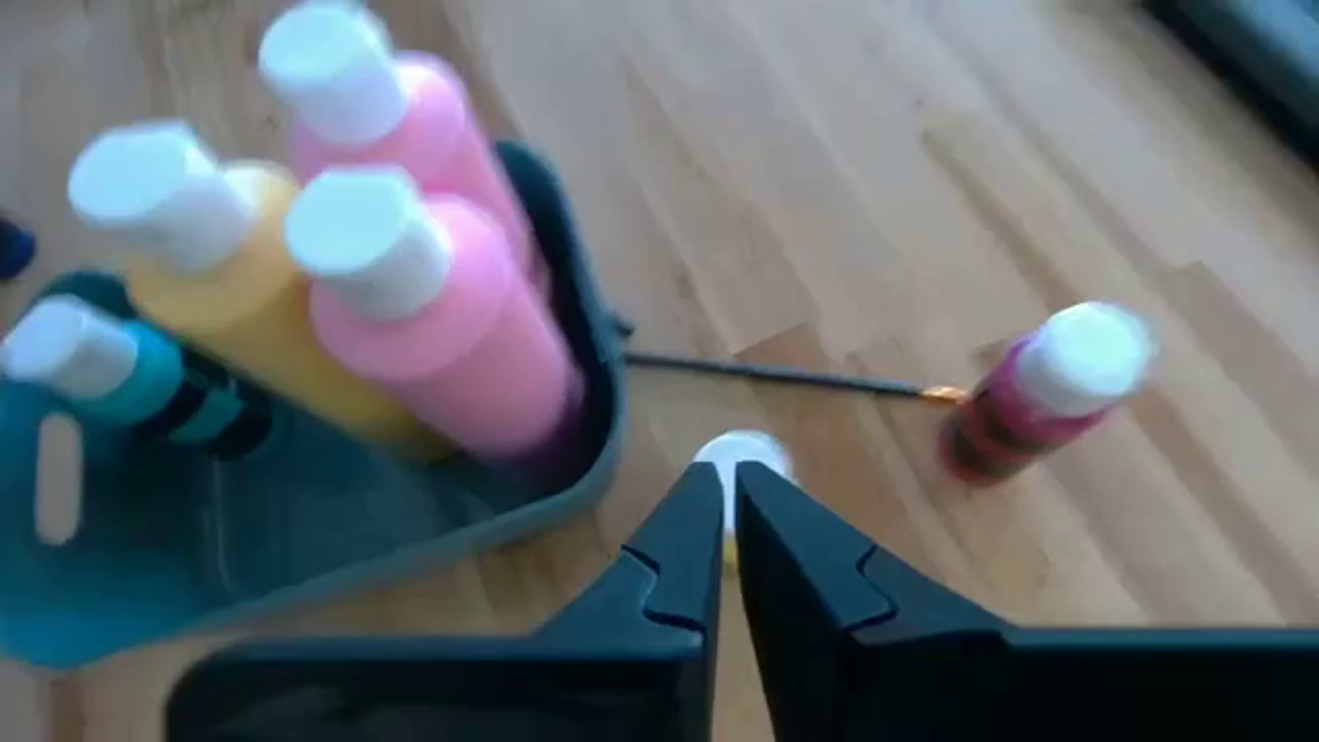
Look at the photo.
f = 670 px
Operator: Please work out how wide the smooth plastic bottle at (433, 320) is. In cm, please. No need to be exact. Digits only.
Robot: 5
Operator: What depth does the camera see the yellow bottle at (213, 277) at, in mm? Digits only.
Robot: 159
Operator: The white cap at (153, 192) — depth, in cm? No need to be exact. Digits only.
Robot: 14
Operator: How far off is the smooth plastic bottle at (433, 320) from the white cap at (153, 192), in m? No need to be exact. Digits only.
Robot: 0.06
